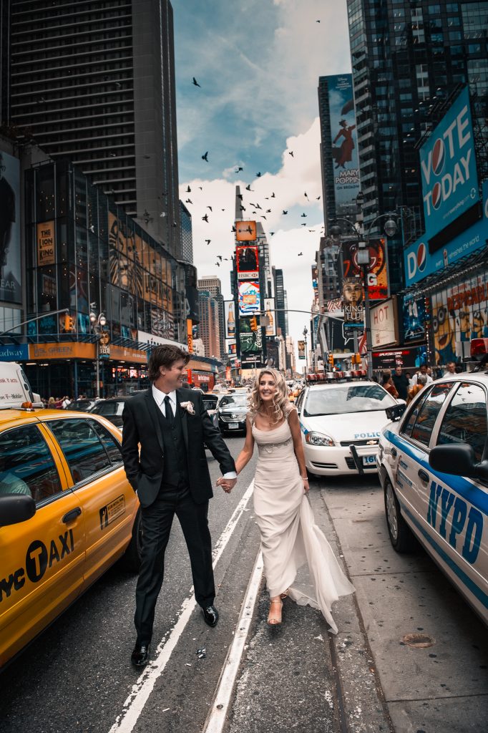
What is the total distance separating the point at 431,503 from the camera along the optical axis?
313 centimetres

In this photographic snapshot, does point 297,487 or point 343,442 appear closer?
point 297,487

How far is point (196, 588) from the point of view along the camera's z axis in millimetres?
3324

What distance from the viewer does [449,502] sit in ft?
9.09

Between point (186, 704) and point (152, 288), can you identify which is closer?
point (186, 704)

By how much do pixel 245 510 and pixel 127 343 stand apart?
3867 cm

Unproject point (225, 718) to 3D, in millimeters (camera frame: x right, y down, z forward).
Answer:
(-91, 1749, 2354)

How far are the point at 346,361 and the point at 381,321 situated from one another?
24.7 m

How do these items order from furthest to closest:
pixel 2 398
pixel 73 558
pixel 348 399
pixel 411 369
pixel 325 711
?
pixel 411 369, pixel 348 399, pixel 2 398, pixel 73 558, pixel 325 711

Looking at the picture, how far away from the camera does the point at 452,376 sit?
356cm

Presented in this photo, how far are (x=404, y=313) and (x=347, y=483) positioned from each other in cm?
2416

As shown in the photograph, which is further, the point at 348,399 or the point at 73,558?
the point at 348,399

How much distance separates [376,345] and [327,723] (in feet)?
111

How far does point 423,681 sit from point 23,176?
4795 centimetres

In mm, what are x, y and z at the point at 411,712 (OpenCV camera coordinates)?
(821, 1694, 2316)

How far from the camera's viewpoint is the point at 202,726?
7.57 feet

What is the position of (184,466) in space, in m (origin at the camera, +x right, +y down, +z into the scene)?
(-0.40, 0.66, 3.13)

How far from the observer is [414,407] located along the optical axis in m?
4.29

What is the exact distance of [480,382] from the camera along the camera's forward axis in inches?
113

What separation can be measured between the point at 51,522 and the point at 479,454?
2.48m

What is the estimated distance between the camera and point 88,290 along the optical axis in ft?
135

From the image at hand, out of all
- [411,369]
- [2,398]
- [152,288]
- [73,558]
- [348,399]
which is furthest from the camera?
[152,288]

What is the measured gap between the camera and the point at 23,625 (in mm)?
2459
